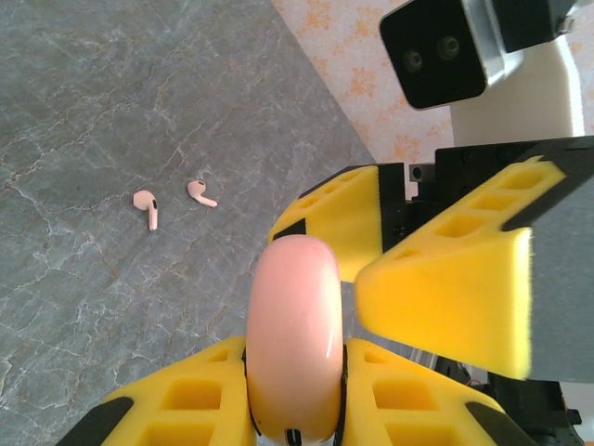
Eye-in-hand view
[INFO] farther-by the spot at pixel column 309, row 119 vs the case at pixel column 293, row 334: 47 cm.
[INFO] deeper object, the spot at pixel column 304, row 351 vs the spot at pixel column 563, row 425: The spot at pixel column 563, row 425.
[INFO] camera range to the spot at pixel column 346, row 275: 16 cm.
